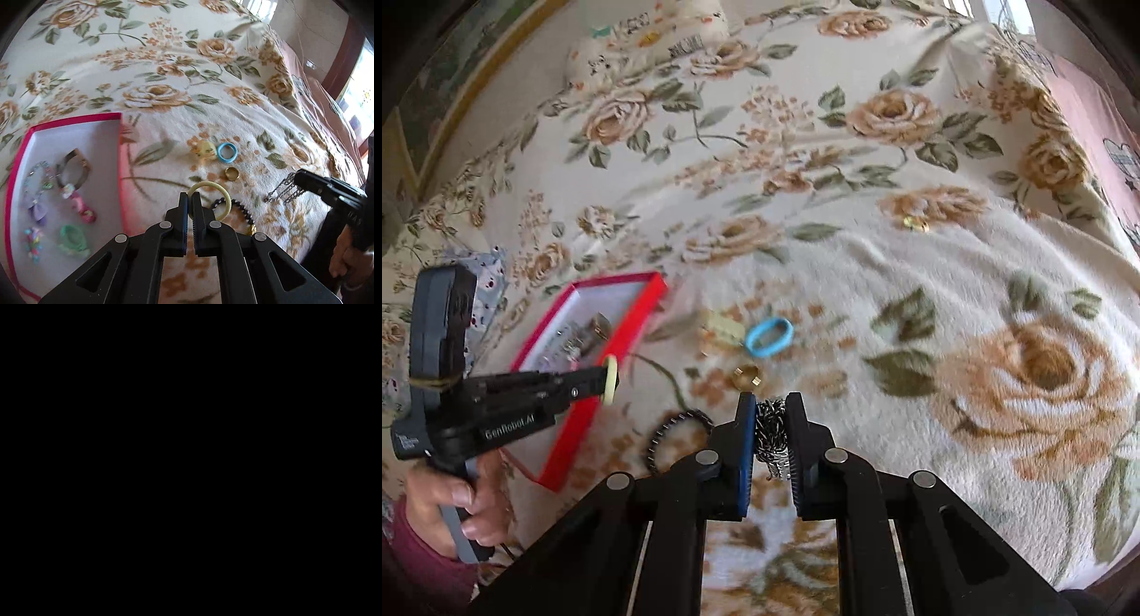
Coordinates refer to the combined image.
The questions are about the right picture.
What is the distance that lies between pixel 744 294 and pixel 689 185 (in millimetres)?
386

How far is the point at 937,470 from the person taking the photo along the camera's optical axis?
0.13m

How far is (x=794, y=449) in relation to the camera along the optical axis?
0.08 meters

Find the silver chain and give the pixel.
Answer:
(772,435)

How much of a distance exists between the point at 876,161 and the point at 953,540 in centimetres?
52.3

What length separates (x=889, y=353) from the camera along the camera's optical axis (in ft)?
0.65

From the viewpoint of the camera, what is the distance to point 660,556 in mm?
41

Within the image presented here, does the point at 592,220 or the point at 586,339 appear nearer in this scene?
the point at 586,339

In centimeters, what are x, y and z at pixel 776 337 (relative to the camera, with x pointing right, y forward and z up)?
(0.8, 24.5, -1.0)

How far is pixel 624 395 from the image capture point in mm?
250

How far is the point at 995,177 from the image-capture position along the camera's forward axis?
324mm

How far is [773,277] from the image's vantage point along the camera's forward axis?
0.975 ft

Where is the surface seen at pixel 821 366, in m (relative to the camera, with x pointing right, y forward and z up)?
(0.040, 0.209, -0.030)

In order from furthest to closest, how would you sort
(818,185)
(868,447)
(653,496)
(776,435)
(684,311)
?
(818,185) → (684,311) → (868,447) → (776,435) → (653,496)

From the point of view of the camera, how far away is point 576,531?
4.4 cm

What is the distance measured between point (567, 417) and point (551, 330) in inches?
9.61

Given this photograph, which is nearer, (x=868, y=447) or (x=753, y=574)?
(x=753, y=574)

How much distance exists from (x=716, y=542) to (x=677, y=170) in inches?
24.15
